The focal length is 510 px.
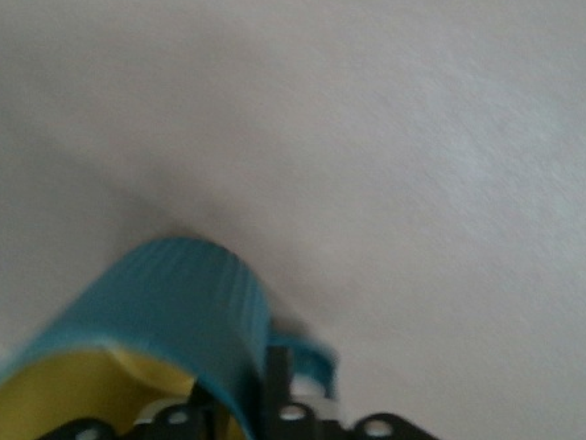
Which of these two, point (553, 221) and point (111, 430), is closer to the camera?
point (111, 430)

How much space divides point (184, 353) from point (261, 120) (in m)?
0.101

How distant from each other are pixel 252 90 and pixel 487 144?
3.69 inches

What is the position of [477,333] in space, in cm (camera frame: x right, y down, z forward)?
(7.8, 4.8, 22.1)

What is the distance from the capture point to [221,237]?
0.207m

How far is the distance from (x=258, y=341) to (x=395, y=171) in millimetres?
86

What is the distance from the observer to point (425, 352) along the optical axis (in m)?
0.223

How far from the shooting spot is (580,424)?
0.762ft

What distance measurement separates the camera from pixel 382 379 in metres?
0.226

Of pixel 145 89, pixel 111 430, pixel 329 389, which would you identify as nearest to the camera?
pixel 111 430

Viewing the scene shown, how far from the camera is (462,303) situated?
0.217 metres

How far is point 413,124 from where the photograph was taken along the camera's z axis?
0.197 meters

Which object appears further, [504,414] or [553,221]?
[504,414]

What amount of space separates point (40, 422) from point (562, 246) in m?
0.202

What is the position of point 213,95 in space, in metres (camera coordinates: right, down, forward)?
(-0.031, -0.048, 0.193)

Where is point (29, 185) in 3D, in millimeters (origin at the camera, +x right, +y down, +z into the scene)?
(-106, -14, 201)

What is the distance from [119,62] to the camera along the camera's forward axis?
189mm

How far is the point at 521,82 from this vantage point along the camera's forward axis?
0.193 m

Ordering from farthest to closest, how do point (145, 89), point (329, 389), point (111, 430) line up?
point (329, 389) → point (145, 89) → point (111, 430)

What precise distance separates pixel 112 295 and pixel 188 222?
0.063 m

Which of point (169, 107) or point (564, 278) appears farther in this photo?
point (564, 278)

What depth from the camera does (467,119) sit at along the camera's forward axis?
19.7 cm
